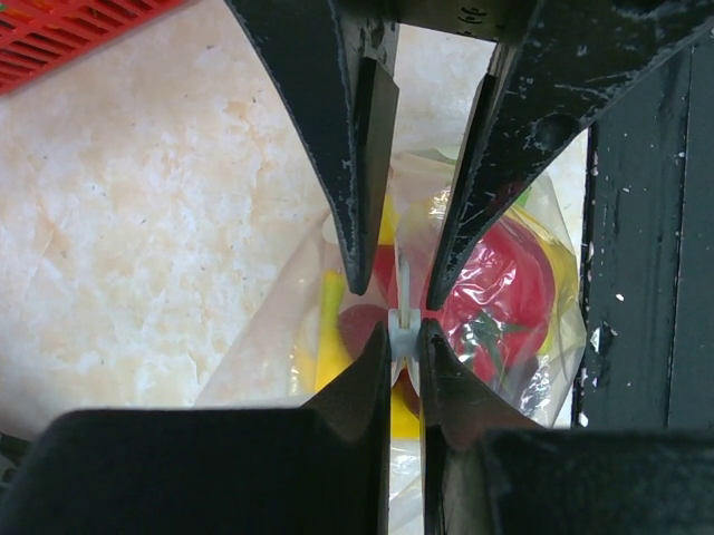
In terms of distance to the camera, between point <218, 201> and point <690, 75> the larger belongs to point <218, 201>.
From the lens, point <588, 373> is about 340 millimetres away.
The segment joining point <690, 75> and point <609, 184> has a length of 92 millimetres.
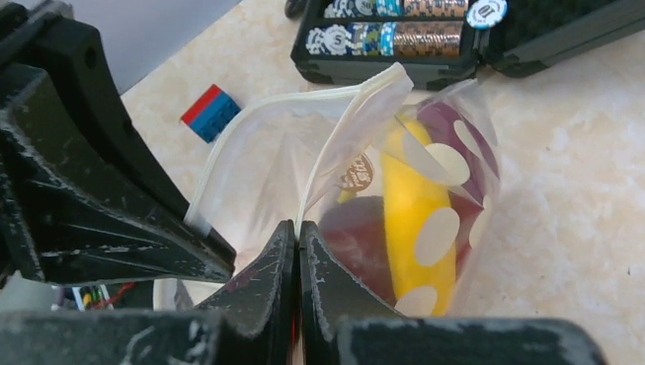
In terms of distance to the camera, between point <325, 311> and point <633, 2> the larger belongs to point <633, 2>.
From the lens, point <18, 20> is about 135 millimetres away.
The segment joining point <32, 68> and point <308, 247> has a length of 98 millimetres.
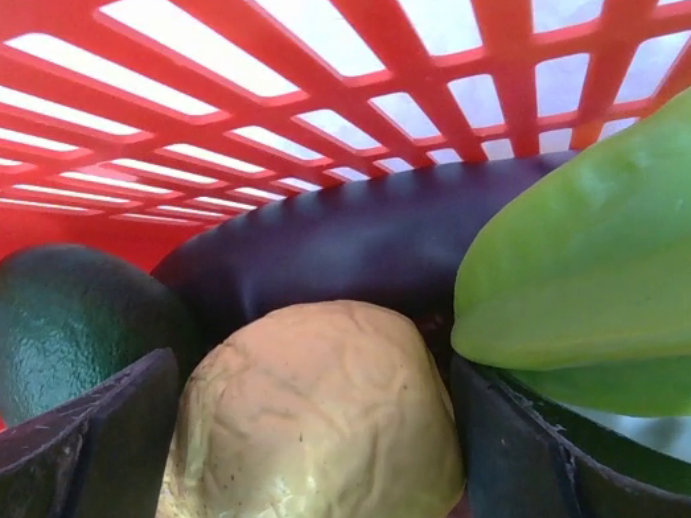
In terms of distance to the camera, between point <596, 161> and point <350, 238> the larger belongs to point <350, 238>.
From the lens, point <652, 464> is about 78 millimetres away.
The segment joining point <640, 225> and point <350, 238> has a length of 81 millimetres.
